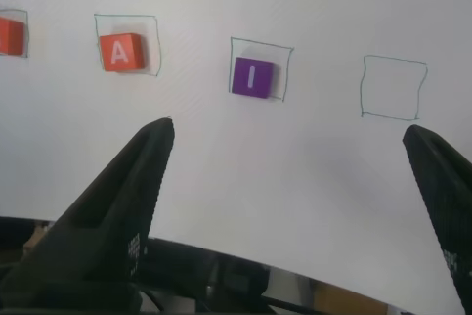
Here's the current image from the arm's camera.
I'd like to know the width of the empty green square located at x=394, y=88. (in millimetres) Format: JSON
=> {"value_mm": 49}
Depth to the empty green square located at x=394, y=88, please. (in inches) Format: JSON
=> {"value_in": 10.2}
